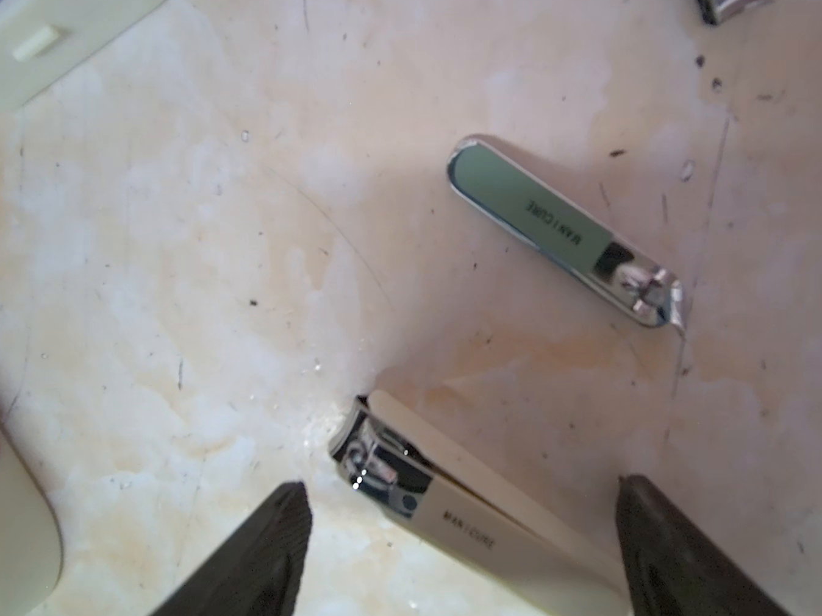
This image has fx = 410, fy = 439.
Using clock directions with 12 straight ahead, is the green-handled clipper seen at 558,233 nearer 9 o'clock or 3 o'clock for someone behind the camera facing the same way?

3 o'clock

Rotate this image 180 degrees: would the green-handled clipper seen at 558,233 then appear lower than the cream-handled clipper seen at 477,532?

yes

